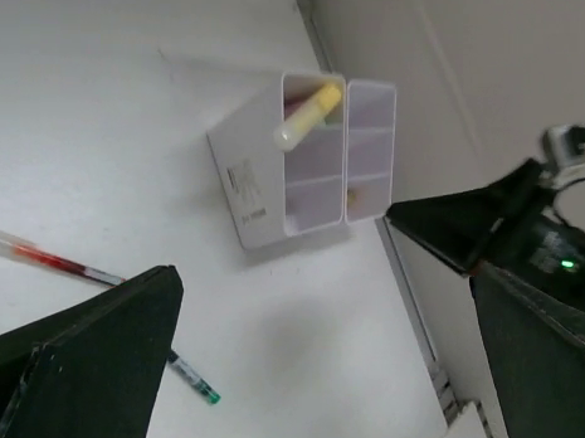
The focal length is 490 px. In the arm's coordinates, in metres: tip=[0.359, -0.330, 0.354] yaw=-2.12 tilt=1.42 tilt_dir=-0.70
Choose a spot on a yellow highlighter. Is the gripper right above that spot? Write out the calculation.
Yellow highlighter: pixel (318, 107)
Going straight down, the gripper lands at: (19, 388)
Gap right in the picture ~ 0.163 m
Gap up in the picture ~ 0.274 m
Picture right, in the arm's axes = (cos(yaw), sin(yaw)) = (cos(-2.12), sin(-2.12)) = (-0.522, -0.853)
Picture up, in the arm's axes = (-sin(yaw), cos(yaw)) = (0.853, -0.522)
Move = gap right * picture right + gap up * picture up = 0.163 * (-0.522, -0.853) + 0.274 * (0.853, -0.522) = (0.149, -0.282) m
Goal = tip + move = (0.359, -0.330) + (0.149, -0.282) = (0.508, -0.612) m
Length of the move = sqrt(0.149**2 + (-0.282)**2) = 0.319 m
Lined up (within 0.02 m)? 0.319 >= 0.02, so no
